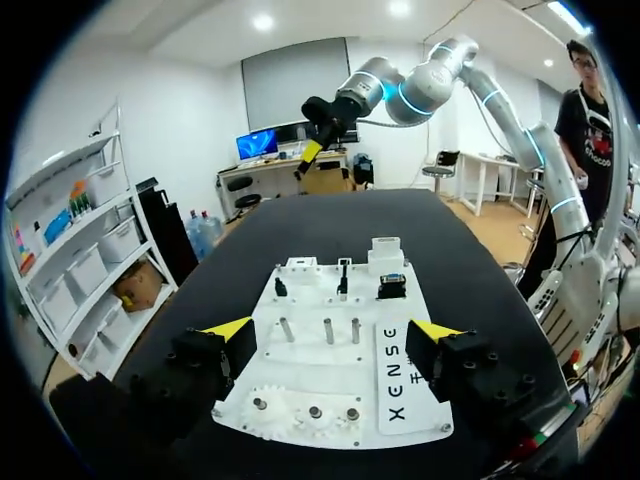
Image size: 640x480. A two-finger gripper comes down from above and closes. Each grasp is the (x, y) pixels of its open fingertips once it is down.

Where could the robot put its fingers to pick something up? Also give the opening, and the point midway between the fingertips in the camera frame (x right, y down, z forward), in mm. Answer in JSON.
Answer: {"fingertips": [[368, 304], [411, 284]], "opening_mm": 76, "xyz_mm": [86, 70, 281]}

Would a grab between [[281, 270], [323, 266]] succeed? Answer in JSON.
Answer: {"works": true}

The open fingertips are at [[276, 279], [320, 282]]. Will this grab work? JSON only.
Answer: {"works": false, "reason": "misses"}

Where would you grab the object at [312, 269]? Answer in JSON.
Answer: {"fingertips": [[281, 271], [323, 271]]}

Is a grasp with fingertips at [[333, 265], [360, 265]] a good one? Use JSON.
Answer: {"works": true}

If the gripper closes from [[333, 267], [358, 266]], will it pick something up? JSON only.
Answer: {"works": true}

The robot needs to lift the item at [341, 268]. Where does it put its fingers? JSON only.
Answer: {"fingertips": [[332, 269], [359, 269]]}

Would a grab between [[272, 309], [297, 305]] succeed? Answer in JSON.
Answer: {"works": false, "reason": "misses"}

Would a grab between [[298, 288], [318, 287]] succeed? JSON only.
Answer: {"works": false, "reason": "misses"}

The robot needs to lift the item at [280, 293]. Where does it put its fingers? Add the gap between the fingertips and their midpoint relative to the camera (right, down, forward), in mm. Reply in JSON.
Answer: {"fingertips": [[273, 295], [293, 294]], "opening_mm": 31, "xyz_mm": [-69, 76, 301]}

